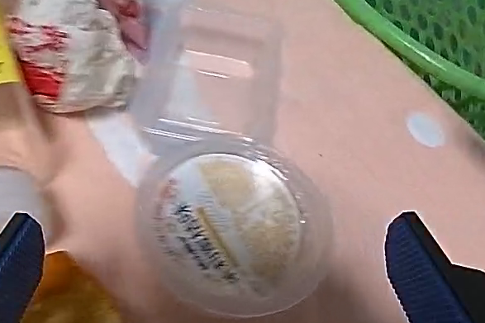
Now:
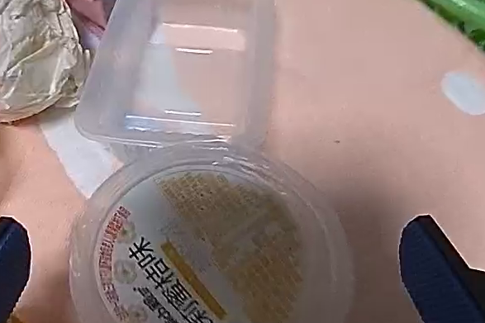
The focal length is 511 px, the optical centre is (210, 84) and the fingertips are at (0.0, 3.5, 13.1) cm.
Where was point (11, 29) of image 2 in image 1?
[81, 38]
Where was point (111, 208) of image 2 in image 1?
[163, 177]
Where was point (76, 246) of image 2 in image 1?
[139, 201]
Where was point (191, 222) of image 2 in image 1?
[218, 195]
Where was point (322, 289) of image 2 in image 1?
[308, 256]
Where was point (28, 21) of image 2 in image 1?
[95, 34]
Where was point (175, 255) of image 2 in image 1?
[205, 218]
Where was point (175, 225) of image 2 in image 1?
[207, 195]
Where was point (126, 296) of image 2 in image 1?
[171, 241]
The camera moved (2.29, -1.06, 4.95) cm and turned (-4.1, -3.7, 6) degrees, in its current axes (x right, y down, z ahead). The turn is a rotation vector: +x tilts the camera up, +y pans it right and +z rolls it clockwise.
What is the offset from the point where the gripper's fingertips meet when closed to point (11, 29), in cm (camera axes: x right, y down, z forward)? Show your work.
Match in image 1: (81, 38)
Lens distortion: too large to triangulate
Estimated depth ≈ 15.3 cm
Right of the camera ≈ -6.3 cm
Down from the camera ≈ -1.8 cm
From the fingertips = (right, down, depth) − fingertips = (-6.3, -1.8, 15.3) − (0.0, 3.5, 13.1) = (-6.3, -5.3, 2.2) cm
Between the fingers? no
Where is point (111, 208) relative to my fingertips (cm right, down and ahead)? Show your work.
Match in image 1: (163, 177)
Lens distortion: small
Corrected for the turn = (163, 177) rotated by (4.1, 3.7, -6) degrees = (204, 142)
Parallax in x = 204 − 111 = 93 px
Pixels from centre = 204 − 210 = -6 px
Depth = (focal length × move right − pixels from centre × move ahead) / parallax = (511 × 2.29 − (-6) × 4.95) / 93 = (1170.19 − (-29.7)) / 93 = 1199.89 / 93 = 12.9 cm
Right of the camera = (x − centre x) × depth / focal length = (111 − 210) × 12.9 / 511 = -2.5 cm
Down from the camera = (y − centre y) × depth / focal length = (208 − 84) × 12.9 / 511 = 3.1 cm
From the fingertips = (right, down, depth) − fingertips = (-2.5, 3.1, 12.9) − (0.0, 3.5, 13.1) = (-2.5, -0.4, -0.2) cm
Between the fingers? maybe
